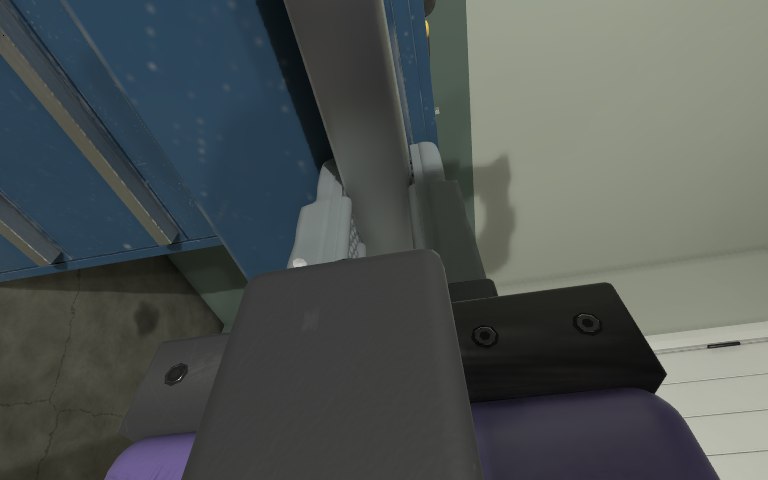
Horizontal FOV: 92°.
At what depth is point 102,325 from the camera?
1.049 metres

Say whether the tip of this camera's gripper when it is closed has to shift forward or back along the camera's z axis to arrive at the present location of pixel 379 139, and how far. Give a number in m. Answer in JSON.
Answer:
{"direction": "back", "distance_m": 0.038}

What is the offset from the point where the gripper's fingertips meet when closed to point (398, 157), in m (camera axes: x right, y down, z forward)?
(0.005, -0.002, -0.034)

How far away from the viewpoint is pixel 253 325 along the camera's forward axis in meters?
0.052

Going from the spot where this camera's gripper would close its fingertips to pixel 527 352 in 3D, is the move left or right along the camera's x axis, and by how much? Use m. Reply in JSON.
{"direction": "right", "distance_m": 0.024}

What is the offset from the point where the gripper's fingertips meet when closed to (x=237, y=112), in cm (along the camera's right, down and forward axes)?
(-5.7, -2.4, -1.1)

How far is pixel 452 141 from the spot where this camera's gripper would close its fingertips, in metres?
0.973

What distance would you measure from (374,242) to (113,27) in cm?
11.5

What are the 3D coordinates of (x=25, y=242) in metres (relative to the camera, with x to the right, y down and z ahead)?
(-0.613, 0.004, 0.640)

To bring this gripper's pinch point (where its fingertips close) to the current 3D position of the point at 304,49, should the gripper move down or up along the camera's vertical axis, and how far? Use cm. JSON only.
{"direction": "up", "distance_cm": 2.6}

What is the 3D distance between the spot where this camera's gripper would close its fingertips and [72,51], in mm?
546

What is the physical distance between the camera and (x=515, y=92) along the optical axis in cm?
98.3

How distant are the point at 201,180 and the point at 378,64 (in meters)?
0.104

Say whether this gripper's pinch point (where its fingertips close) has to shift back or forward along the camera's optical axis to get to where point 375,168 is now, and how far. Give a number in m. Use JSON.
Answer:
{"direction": "back", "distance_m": 0.031}

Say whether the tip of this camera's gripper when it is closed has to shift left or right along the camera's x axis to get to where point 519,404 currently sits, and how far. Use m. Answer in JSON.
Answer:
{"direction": "right", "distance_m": 0.021}

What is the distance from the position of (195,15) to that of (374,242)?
0.322 feet

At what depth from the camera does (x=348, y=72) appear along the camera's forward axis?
4.09 inches

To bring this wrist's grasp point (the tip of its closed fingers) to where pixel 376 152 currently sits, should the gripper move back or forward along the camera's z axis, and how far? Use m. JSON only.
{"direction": "back", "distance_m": 0.035}

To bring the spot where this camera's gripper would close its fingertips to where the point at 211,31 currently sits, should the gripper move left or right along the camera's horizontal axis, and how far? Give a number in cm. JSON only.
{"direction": "left", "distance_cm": 5.8}

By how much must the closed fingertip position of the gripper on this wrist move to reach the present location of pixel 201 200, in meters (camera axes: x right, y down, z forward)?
(-0.085, 0.007, 0.017)
